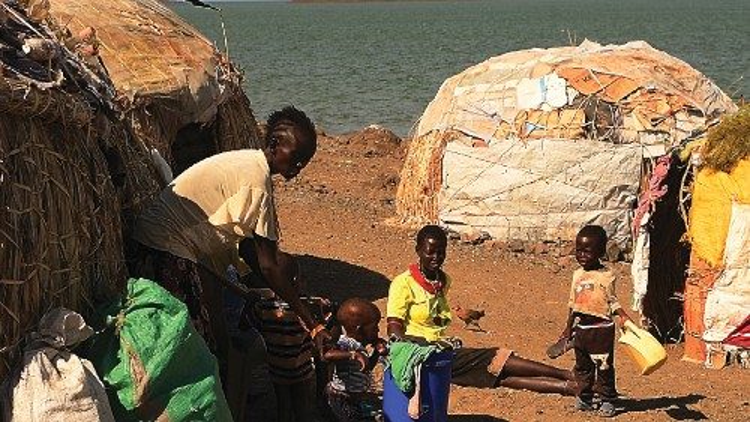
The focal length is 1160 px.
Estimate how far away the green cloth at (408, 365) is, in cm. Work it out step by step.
Endpoints: (408, 339), (408, 394)
True size ≈ 23.5 cm
Size in the image = 394 - 339 = 55 px
Depth = focal length × true size / size in the image = 1160 × 23.5 / 55 = 495.6 cm
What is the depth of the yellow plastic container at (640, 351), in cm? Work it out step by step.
Endpoints: (625, 321), (658, 369)
True size ≈ 29.8 cm
Size in the image = √((658 - 625)² + (369 - 321)²) = 58 px
Depth = focal length × true size / size in the image = 1160 × 29.8 / 58 = 596.0 cm
